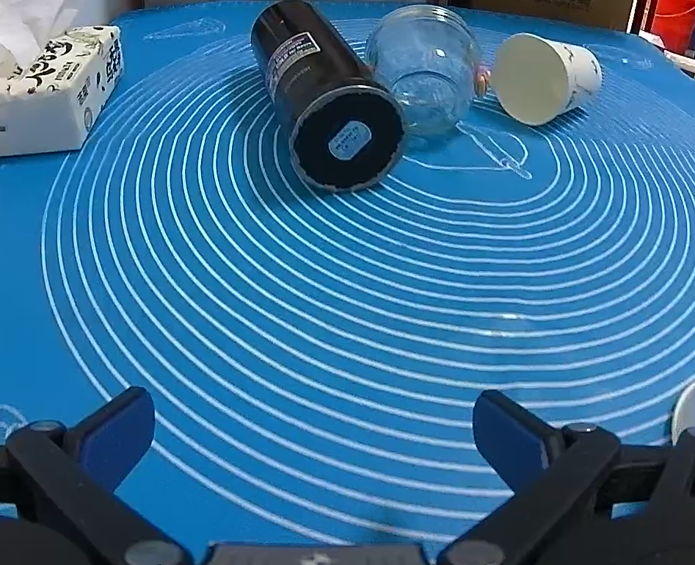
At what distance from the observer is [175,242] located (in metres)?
0.280

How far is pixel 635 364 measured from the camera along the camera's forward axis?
23.3cm

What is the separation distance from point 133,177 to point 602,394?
0.956ft

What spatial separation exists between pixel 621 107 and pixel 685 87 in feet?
0.522

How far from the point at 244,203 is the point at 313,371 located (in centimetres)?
12.3

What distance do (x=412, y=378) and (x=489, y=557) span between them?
16.5 centimetres

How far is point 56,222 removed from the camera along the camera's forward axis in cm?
28.8

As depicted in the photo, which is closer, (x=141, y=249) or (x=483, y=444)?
(x=483, y=444)

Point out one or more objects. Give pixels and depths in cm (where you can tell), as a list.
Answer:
- tissue box [46,92]: 30.7 cm
- white paper cup [547,75]: 36.0 cm
- black cylinder [325,106]: 27.6 cm
- clear glass jar [420,73]

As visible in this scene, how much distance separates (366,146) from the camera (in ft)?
0.988

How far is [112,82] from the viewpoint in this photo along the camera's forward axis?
40.2 centimetres

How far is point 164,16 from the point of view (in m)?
0.558

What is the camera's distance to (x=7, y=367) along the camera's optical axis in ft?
0.702

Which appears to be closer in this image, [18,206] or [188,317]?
[188,317]

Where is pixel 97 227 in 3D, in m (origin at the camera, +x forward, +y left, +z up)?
(0.286, 0.141, 0.031)

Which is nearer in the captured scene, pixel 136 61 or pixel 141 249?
pixel 141 249

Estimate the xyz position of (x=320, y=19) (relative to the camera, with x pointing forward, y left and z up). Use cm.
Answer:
(36.3, 1.8, 18.9)

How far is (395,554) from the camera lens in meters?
0.062
